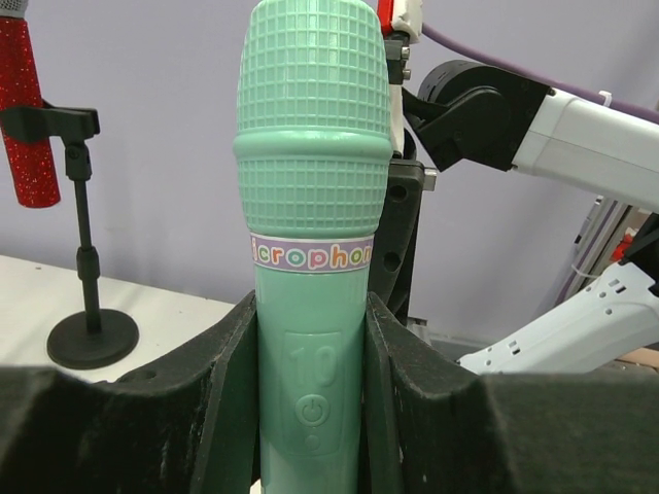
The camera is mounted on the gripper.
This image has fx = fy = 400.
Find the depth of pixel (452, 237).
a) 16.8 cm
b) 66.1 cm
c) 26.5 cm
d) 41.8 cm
b)

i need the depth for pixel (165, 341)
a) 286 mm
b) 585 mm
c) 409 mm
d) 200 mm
b)

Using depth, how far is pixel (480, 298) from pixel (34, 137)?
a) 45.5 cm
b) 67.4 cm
b)

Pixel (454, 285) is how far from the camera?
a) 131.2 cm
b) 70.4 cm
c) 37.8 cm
b)

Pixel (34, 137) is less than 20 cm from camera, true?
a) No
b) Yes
a)

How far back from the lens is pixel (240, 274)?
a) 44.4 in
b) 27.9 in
b)

